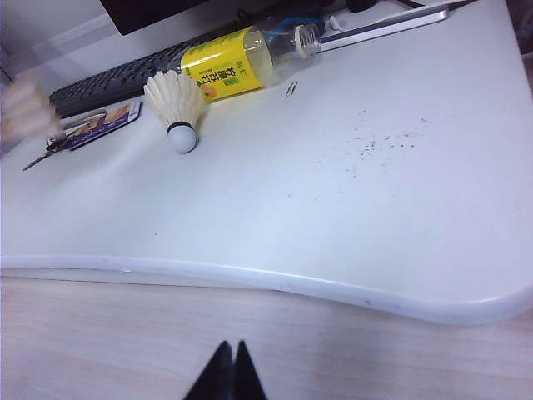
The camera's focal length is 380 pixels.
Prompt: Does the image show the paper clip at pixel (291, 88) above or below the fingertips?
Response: above

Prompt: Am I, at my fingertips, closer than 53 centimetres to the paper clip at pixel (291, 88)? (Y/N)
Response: Y

